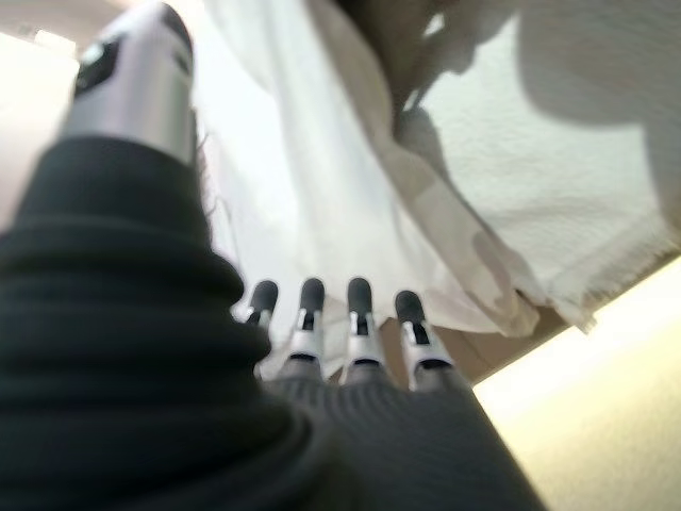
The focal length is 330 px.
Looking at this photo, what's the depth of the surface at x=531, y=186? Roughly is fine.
13 inches

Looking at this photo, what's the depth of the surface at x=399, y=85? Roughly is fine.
15 inches

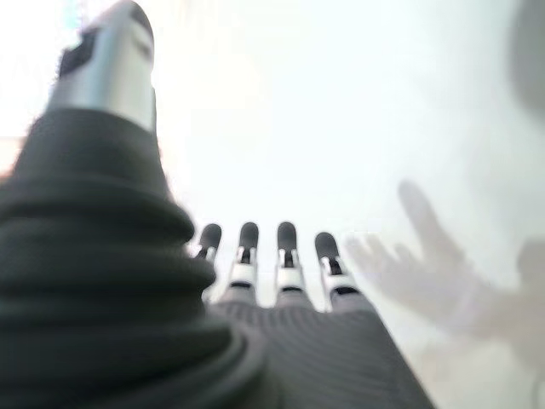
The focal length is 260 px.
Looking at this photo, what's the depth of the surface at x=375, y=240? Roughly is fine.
12 inches

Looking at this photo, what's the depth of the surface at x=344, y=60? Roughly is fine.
13 inches

